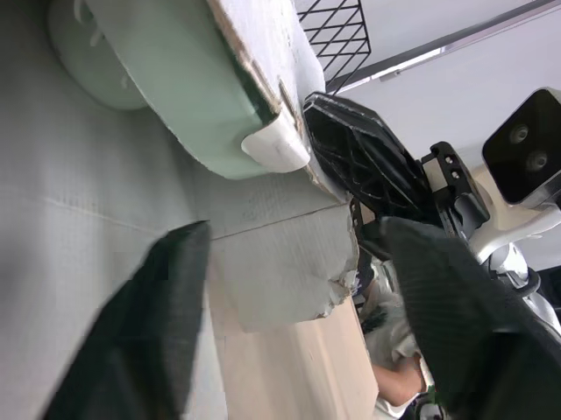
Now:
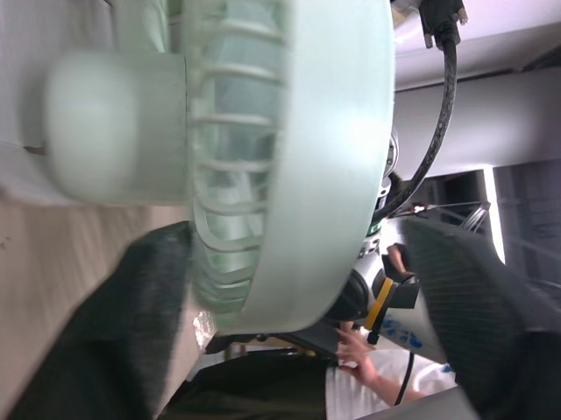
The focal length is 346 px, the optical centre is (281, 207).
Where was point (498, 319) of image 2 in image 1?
on the gripper
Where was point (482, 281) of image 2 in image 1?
on the gripper
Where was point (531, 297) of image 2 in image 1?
on the gripper
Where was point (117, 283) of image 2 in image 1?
on the gripper
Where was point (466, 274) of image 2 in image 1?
on the gripper
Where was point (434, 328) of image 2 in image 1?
on the gripper
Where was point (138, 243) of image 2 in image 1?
on the gripper
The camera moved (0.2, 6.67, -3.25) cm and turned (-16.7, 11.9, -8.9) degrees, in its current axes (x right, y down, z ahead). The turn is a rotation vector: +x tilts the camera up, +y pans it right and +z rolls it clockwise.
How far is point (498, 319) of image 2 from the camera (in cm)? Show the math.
Same point in image 1: it moves with the camera, so can't triangulate
Estimated depth ≈ 6.4 cm
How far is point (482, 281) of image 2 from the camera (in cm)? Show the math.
Same point in image 1: it moves with the camera, so can't triangulate
Estimated depth ≈ 6.7 cm
